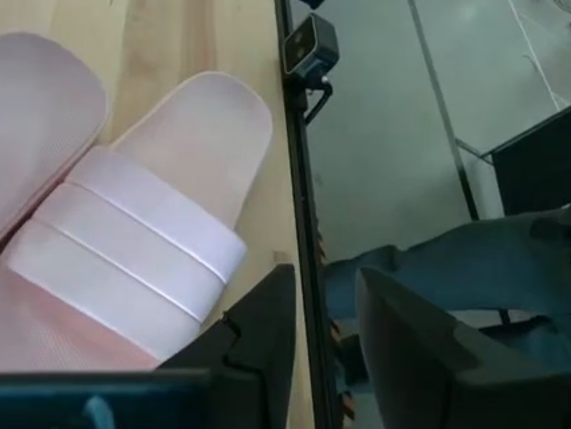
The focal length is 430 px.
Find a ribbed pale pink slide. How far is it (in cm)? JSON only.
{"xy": [119, 262], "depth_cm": 20.8}
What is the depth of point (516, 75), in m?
2.93
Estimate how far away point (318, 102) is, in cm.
41.4
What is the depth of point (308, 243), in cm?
35.9
